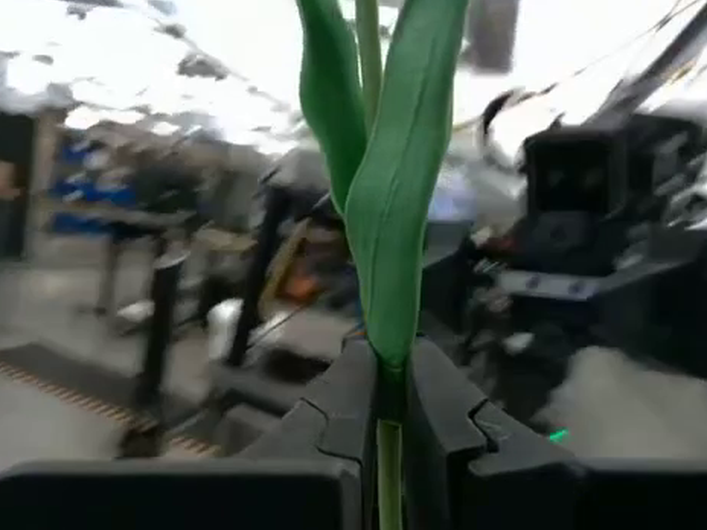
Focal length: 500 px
(1) Can you tell me which is farther away, the point at <179, 369> or the point at <115, 102>?
Solution: the point at <115, 102>
(2) Camera-wise, the point at <72, 242> or the point at <107, 47>, which is closer?
Solution: the point at <107, 47>
(3) How far are the point at <201, 110> and the point at <72, 242> from each other (m)?
Solution: 2.42 m
(4) please estimate depth for the point at <646, 163>
Report lengths in m.
Solution: 0.23 m
